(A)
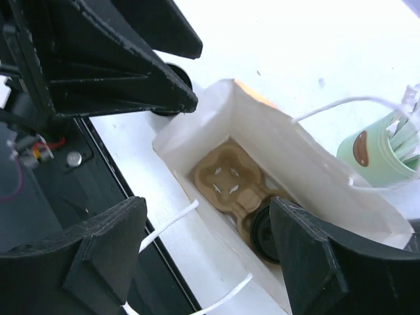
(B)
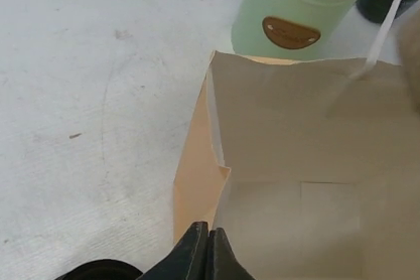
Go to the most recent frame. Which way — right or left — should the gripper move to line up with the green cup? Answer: Right.
